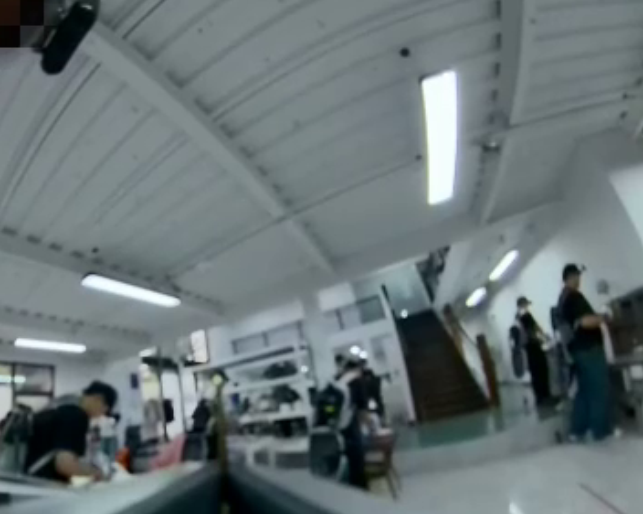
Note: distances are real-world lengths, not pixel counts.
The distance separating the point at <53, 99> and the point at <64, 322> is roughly 3.8 metres.
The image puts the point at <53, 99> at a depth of 1.0 metres.
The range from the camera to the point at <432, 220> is 3.6 metres.
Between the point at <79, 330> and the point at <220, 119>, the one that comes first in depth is the point at <220, 119>.
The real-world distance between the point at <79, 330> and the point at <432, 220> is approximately 5.5 metres.
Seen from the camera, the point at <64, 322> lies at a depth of 3.0 metres.
